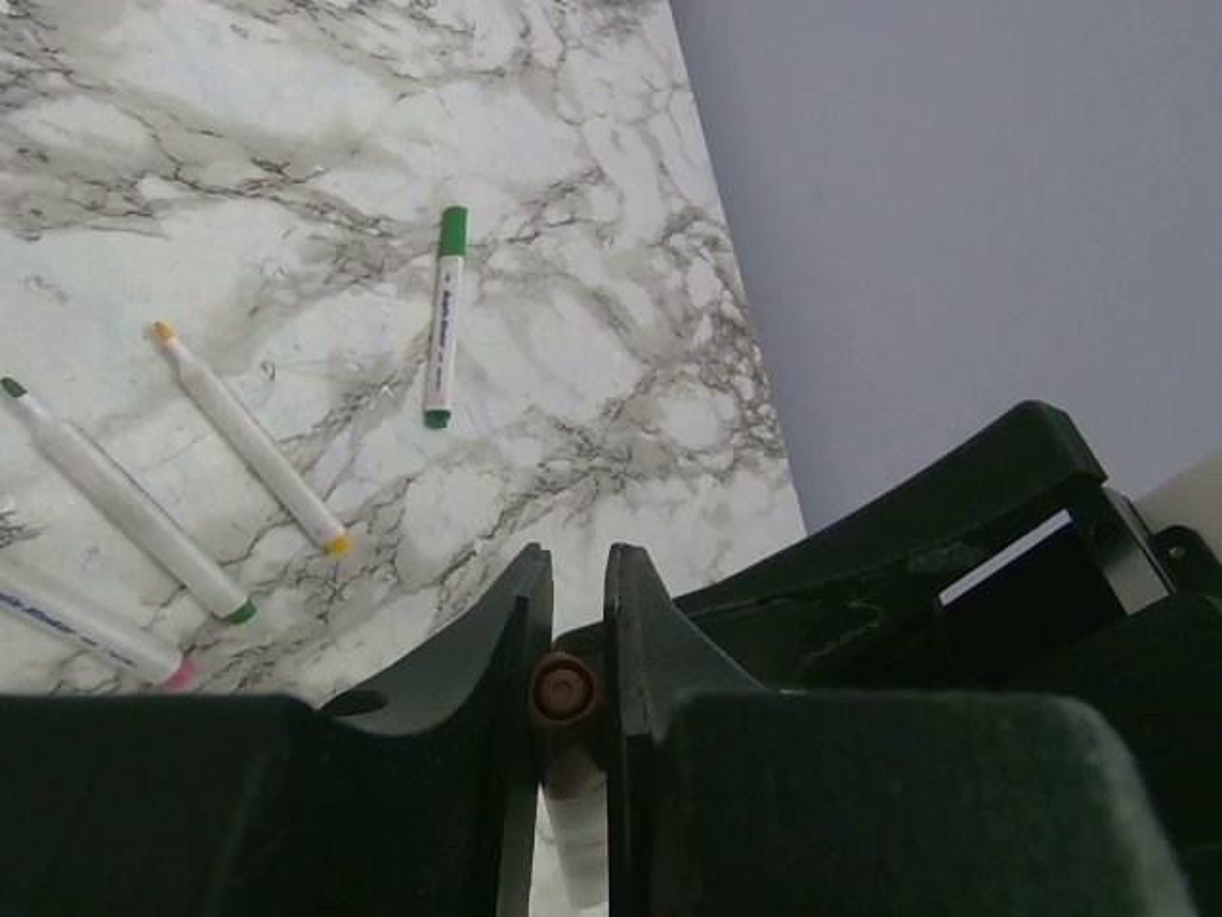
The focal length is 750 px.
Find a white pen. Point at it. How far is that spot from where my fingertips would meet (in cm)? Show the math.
Where the fingertips would meet: pixel (581, 561), depth ~ 14.9 cm
White pen: pixel (239, 428), depth ~ 29.2 cm
Forward = object depth - fingertip depth = 29.2 - 14.9 = 14.3 cm
Right of the fingertips ~ -14.1 cm
Down from the fingertips ~ -3.4 cm
Straight-line distance = sqrt(forward**2 + right**2 + down**2) = sqrt(14.3**2 + (-14.1)**2 + (-3.4)**2) = 20.4 cm
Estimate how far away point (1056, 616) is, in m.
0.163
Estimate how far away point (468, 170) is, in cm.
42.3
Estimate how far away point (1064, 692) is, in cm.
14.3
